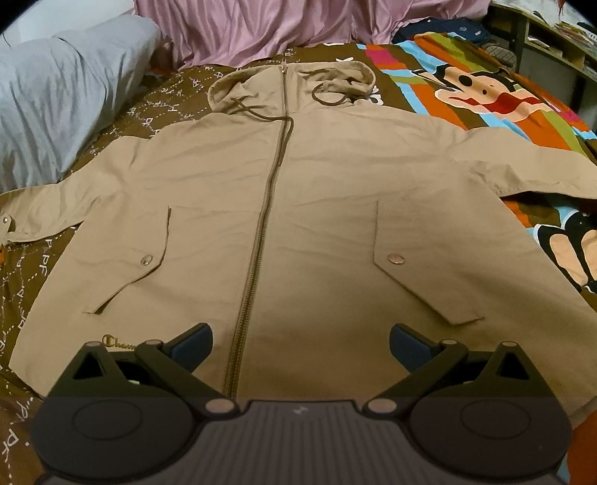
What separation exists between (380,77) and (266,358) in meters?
0.654

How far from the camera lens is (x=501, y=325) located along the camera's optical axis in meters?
0.170

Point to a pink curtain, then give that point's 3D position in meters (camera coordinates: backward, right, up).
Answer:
(280, 29), at (-0.704, -0.072, 0.785)

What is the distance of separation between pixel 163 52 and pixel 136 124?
2.402ft

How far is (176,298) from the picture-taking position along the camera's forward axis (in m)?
0.228

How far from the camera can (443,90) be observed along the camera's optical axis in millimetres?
496

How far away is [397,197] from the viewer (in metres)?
0.287

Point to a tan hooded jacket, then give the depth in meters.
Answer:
(317, 194), 0.304 meters

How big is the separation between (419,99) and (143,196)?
1.778 feet

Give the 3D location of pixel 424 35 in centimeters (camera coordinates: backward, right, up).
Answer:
(-67.8, 44.4, 80.8)

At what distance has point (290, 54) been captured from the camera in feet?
2.272

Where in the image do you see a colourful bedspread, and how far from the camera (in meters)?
[485, 93], 0.471 meters

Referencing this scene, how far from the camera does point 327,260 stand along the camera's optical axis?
24.3 centimetres

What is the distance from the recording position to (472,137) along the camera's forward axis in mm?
345

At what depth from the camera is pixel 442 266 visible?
0.219 meters

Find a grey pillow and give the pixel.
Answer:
(56, 104)

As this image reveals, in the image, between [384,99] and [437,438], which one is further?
[384,99]

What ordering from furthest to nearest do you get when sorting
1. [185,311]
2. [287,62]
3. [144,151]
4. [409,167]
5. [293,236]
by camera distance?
1. [287,62]
2. [144,151]
3. [409,167]
4. [293,236]
5. [185,311]

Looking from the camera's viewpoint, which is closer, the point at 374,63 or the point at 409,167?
the point at 409,167

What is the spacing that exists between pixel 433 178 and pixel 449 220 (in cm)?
7.4

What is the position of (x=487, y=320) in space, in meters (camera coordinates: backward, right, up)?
(-0.176, 0.144, -0.047)
